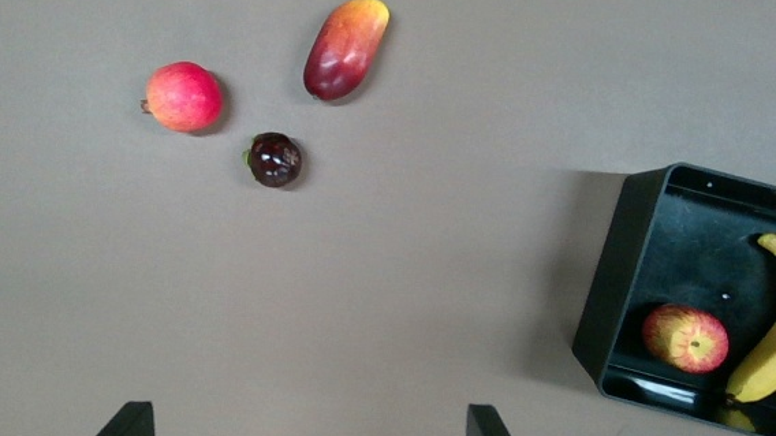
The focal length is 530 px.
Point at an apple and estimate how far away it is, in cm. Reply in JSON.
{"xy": [683, 335], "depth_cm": 54.8}
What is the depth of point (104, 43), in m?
0.621
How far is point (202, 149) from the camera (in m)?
0.627
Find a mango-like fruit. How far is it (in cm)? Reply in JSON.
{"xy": [353, 30], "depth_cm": 54.9}
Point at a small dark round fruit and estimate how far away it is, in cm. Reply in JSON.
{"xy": [273, 156], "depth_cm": 57.0}
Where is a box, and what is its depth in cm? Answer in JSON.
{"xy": [689, 222], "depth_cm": 59.9}
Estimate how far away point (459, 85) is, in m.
0.601
